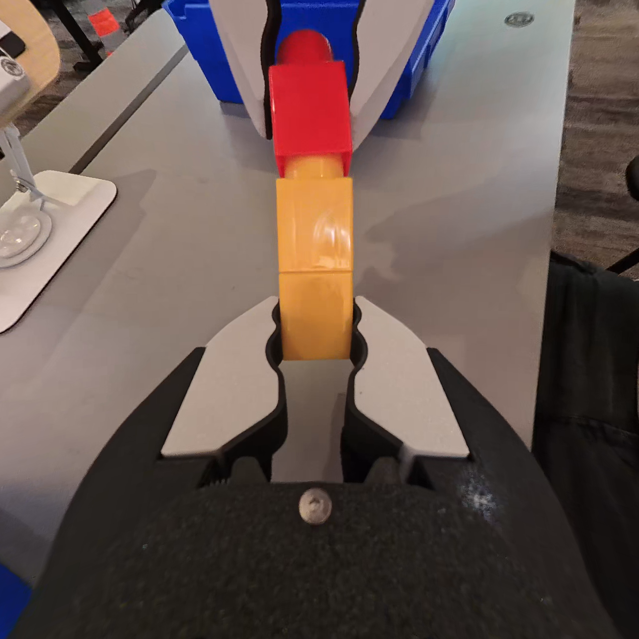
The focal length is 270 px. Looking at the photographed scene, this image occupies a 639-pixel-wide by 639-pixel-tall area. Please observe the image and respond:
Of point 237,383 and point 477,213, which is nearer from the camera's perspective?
point 237,383

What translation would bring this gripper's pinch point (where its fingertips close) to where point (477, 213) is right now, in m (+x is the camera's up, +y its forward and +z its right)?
(0.092, 0.113, 0.153)

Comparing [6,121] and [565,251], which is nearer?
[6,121]

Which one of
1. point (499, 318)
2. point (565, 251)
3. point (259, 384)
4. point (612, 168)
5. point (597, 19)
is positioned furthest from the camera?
point (597, 19)

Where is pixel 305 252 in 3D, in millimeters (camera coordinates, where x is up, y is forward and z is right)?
(28, 113, -6)

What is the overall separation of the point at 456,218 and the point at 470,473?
259 mm

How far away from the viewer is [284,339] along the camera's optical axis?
4.57 inches

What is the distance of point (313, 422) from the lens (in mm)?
206

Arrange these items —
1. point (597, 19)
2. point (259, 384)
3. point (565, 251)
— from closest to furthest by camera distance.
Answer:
point (259, 384), point (565, 251), point (597, 19)

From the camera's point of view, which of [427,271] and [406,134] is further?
[406,134]

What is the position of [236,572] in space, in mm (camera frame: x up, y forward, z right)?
(-39, 41, -13)

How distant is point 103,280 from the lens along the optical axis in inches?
11.62

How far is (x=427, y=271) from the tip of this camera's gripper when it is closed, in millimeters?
142

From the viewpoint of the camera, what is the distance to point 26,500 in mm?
216

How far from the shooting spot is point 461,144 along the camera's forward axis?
0.294 meters

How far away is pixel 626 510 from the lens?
0.256 m

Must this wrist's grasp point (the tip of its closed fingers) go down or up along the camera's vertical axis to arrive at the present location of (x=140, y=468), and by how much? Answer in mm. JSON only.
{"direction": "down", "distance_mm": 42}

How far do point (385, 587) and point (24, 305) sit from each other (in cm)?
42.2

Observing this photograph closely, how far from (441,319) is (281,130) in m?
0.180

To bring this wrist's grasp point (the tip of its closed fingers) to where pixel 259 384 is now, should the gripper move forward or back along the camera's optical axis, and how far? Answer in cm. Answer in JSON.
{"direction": "back", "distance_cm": 6.4}

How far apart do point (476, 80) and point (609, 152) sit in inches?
54.28

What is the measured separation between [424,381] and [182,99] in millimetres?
552

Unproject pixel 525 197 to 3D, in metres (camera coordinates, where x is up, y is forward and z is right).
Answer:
(0.116, 0.255, 0.196)

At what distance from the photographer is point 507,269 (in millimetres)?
231

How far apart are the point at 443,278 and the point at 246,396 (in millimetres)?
215

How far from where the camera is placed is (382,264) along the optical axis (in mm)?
251

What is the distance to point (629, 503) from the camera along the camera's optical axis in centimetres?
25.9
